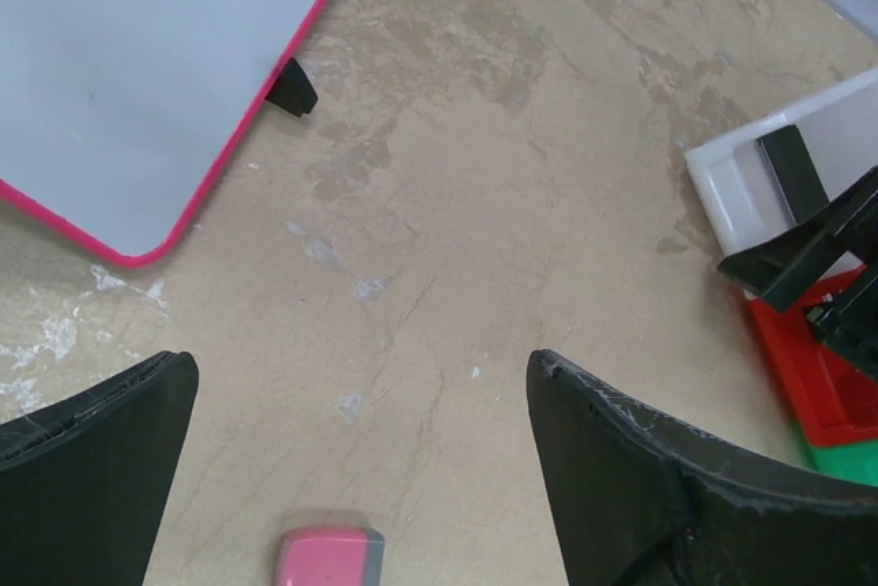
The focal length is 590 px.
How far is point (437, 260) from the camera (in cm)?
36.9
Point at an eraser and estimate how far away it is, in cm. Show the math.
Pixel: (330, 559)
Edge pixels: (278, 555), (383, 555)
Apparent size = 383 - 278 = 105 px
Physical size ≈ 5.5 cm
Distance from the camera = focal length × physical size / apparent size = 590 × 5.5 / 105 = 30.9 cm
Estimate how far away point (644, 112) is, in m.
0.456
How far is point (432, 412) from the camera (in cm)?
35.2
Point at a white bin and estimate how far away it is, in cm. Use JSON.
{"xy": [851, 123], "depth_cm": 45.8}
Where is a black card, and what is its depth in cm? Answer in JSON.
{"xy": [792, 176], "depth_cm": 44.1}
